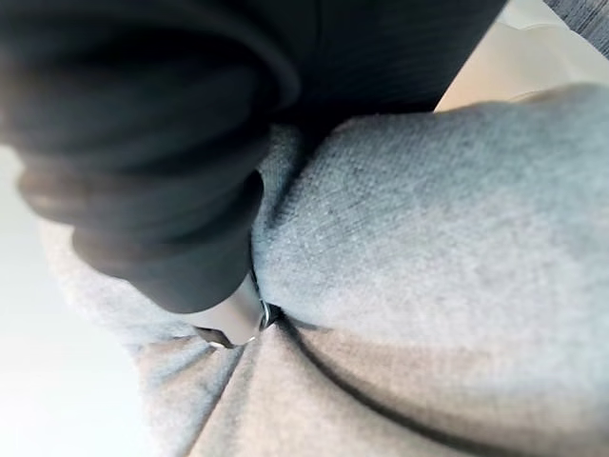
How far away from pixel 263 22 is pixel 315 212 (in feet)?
0.123

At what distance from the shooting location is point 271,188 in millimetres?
67

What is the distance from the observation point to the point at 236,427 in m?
0.088

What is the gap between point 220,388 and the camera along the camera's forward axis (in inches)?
4.26

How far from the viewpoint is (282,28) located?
1.66 inches

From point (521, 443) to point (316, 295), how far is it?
0.052 metres

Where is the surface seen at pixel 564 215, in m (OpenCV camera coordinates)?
(0.047, -0.004, 0.050)

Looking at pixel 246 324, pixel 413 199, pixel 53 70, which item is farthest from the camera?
pixel 246 324

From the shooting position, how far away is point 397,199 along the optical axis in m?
0.062

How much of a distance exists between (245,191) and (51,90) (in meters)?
0.034

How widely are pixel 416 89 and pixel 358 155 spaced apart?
18mm

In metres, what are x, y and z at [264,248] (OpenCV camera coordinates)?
(-0.008, 0.002, 0.073)

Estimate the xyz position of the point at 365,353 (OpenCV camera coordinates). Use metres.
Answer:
(0.018, 0.030, 0.074)

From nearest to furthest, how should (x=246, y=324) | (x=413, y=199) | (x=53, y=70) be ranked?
(x=53, y=70) < (x=413, y=199) < (x=246, y=324)

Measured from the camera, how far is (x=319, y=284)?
72 mm

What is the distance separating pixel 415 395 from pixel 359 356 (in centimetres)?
1.5

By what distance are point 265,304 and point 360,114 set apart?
59 millimetres

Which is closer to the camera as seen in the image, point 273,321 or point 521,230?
point 521,230

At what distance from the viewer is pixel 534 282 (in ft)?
0.173

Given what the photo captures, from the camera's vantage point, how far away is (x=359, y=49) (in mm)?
49

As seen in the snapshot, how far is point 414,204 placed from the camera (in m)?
0.061

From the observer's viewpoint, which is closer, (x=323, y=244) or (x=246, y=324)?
(x=323, y=244)

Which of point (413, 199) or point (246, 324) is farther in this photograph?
point (246, 324)
